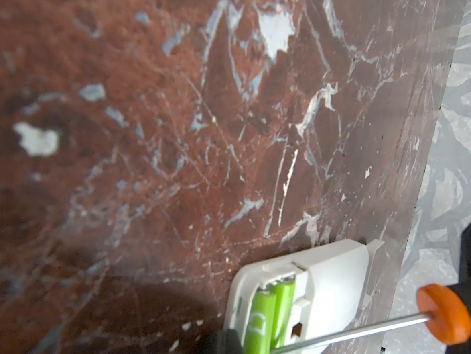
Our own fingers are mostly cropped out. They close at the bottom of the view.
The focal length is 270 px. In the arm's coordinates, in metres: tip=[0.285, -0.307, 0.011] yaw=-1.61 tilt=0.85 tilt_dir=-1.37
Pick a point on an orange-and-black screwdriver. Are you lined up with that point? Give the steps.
Orange-and-black screwdriver: at (443, 314)
Where the gripper would land, going straight down: (212, 341)
Offset right in the image ≈ 0.056 m
Offset up in the image ≈ 0.009 m
Image right, in the arm's axes = (cos(yaw), sin(yaw)) = (cos(-1.61), sin(-1.61)) = (-0.039, -0.999)
Image up, in the arm's axes = (-sin(yaw), cos(yaw)) = (0.999, -0.039)
Move = offset right * image right + offset up * image up = 0.056 * (-0.039, -0.999) + 0.009 * (0.999, -0.039) = (0.007, -0.056) m
New position = tip + move = (0.285, -0.307) + (0.007, -0.056) = (0.292, -0.363) m
Length of the move = sqrt(0.007^2 + (-0.056)^2) = 0.056 m
Lined up (within 0.02 m)? 0.056 >= 0.02, so no
